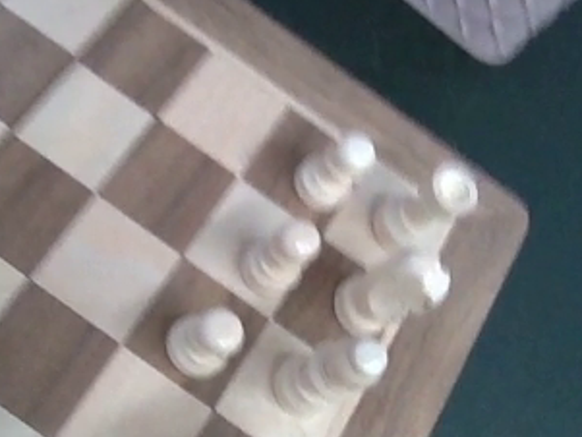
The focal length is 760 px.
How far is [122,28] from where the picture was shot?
22.6 cm

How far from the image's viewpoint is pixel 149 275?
0.663 ft

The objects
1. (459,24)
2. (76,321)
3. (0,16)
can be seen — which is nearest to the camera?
(76,321)

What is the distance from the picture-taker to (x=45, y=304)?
189mm

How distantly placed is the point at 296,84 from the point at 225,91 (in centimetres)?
2.4

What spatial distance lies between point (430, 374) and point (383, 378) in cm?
1.5

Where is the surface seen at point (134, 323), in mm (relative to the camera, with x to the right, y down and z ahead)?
(-41, 28, 196)

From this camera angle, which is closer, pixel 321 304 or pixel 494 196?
pixel 321 304

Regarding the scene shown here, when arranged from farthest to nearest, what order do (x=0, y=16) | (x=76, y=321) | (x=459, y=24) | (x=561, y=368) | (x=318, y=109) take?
(x=459, y=24) → (x=561, y=368) → (x=318, y=109) → (x=0, y=16) → (x=76, y=321)

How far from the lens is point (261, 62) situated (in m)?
0.24

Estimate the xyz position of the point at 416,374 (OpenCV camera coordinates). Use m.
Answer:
(0.035, 0.044, 0.222)

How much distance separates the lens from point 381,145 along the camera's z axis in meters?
0.24

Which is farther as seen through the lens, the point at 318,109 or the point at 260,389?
the point at 318,109

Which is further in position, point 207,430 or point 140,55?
point 140,55

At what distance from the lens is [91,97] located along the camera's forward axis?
0.21 meters

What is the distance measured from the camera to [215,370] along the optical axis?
0.638ft

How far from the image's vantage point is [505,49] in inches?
11.66

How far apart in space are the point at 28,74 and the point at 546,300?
0.19 metres

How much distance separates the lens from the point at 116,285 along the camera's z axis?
19.8 cm

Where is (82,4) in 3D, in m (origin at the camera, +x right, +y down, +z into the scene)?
(-0.062, -0.064, 0.224)

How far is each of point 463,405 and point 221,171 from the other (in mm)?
109

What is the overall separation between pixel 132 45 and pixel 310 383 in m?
0.11

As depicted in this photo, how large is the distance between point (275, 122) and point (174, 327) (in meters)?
0.07
